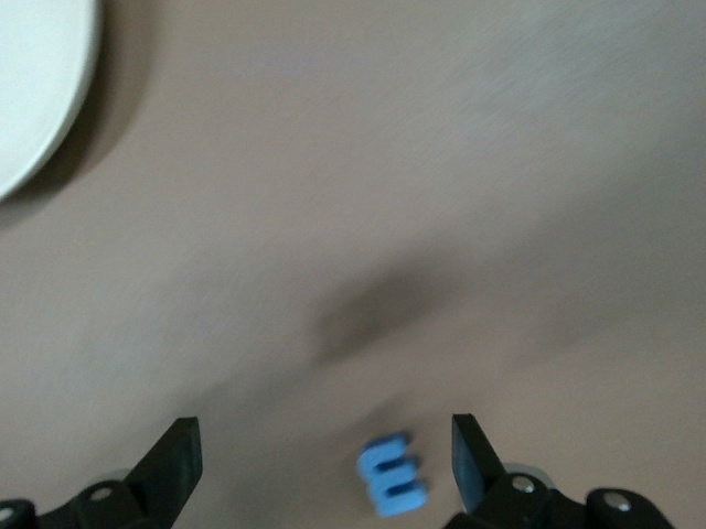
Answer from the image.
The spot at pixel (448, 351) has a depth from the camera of 0.202 meters.
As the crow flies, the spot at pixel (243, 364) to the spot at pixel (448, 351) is 0.101 meters.
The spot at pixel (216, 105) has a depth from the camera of 0.194 meters.
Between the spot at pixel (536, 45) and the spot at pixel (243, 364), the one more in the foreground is the spot at pixel (536, 45).
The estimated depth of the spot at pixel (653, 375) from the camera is 0.195 meters.
